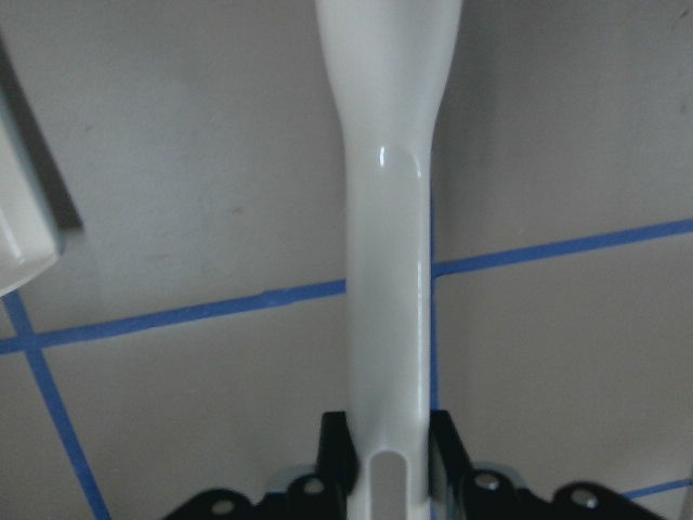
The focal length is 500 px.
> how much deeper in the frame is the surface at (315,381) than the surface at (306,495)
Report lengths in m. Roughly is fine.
0.22 m.
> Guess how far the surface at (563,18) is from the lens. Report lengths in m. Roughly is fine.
0.27 m.
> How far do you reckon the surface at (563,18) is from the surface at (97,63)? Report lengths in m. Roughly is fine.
0.24 m.
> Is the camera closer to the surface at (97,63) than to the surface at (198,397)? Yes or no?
Yes.
